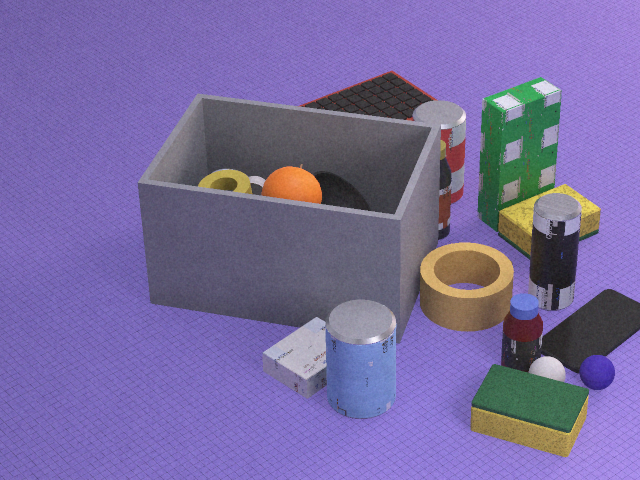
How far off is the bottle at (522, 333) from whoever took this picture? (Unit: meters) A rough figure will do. Somewhere near 1.7 m.
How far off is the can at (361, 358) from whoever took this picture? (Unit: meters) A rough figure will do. Somewhere near 1.6 m.
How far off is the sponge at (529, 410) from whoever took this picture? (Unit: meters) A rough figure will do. Somewhere near 1.6 m.
